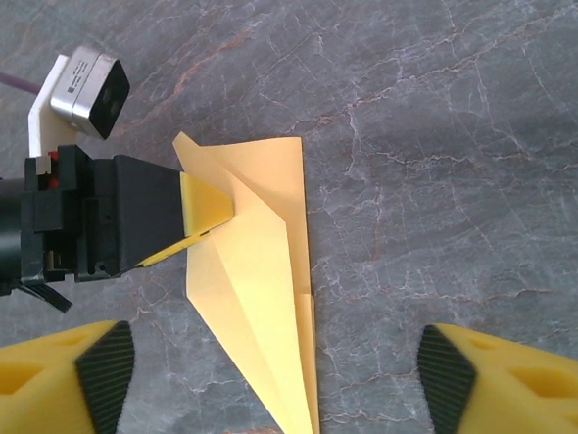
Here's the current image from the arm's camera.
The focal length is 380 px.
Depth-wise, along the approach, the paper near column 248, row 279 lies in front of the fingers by 4.7 in.
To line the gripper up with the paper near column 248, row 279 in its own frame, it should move 0.7 in left and 3.0 in down.
